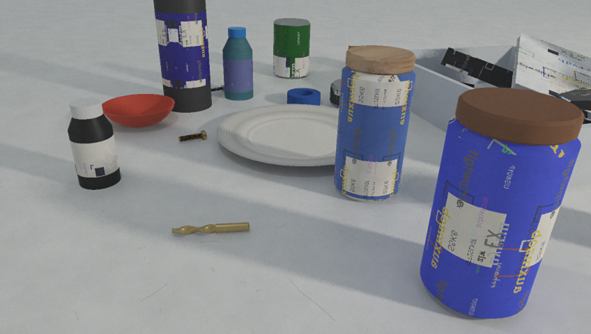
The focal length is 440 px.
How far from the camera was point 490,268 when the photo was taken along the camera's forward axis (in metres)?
0.292

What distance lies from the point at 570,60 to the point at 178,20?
1.917 ft

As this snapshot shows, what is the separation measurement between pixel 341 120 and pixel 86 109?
10.09 inches

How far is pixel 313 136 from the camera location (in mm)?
609

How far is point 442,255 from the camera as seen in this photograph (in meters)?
0.312

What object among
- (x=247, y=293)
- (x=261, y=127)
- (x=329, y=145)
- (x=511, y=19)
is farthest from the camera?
(x=511, y=19)

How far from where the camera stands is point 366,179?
44.5cm

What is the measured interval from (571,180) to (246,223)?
37.2cm

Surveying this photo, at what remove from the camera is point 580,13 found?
2.069 metres

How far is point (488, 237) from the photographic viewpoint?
0.284 meters

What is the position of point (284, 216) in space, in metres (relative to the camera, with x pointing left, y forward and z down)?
(0.011, 0.433, 0.049)

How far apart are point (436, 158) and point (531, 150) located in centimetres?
31.1

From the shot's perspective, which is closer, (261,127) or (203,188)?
(203,188)

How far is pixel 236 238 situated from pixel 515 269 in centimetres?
22.7

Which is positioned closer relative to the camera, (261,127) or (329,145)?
(329,145)

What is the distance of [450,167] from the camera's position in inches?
11.48

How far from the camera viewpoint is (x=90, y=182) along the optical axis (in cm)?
46.5

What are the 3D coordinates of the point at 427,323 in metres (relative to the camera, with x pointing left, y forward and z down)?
(-0.094, 0.312, 0.112)

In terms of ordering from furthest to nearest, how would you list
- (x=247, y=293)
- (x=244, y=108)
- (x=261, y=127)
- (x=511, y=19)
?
1. (x=511, y=19)
2. (x=244, y=108)
3. (x=261, y=127)
4. (x=247, y=293)

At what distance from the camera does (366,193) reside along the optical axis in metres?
0.451

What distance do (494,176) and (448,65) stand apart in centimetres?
49.8

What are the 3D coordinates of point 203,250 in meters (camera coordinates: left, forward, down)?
(0.080, 0.381, 0.073)
